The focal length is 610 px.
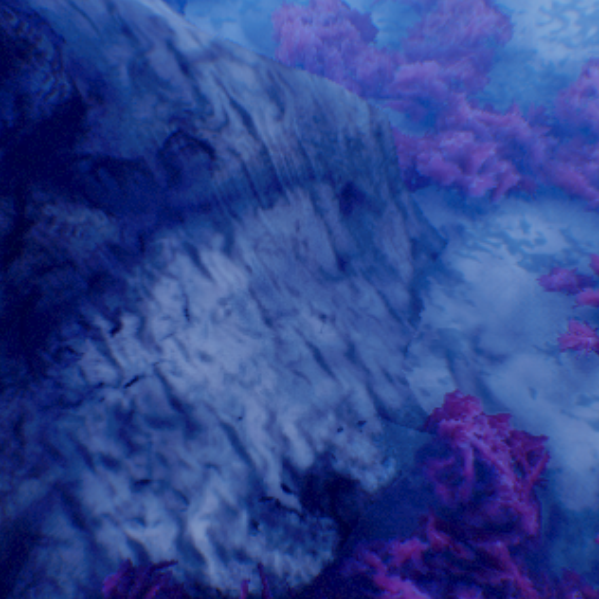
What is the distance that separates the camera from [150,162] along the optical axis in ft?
15.3

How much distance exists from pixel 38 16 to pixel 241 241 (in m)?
2.12

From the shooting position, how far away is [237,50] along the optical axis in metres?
5.02

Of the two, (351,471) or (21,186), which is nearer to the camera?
(21,186)

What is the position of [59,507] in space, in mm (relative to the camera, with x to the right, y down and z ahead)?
(-1571, 1367, 3862)

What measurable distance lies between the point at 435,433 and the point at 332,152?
8.42 feet

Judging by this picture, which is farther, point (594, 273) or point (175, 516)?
point (594, 273)

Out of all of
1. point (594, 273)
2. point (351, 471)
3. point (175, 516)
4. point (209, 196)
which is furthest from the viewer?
point (594, 273)

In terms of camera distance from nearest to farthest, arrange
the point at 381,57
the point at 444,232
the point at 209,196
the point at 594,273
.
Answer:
the point at 209,196 → the point at 594,273 → the point at 444,232 → the point at 381,57

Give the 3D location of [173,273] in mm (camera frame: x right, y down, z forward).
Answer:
(-987, -185, 4741)

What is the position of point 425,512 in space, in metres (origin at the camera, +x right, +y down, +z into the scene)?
(0.94, 1.60, 4.45)

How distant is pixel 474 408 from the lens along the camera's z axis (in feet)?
15.2

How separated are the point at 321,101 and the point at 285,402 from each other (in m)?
2.52

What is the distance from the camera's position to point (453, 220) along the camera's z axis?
745 centimetres

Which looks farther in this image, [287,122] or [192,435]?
[287,122]

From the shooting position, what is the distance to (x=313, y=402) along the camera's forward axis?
15.7 ft

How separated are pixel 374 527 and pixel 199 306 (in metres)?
2.17

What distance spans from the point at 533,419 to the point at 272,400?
2.45 m

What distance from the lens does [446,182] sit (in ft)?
24.4

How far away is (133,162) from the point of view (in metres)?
4.60

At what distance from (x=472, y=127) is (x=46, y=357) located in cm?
622

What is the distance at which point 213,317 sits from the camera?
469cm

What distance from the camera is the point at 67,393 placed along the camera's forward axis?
4104 millimetres
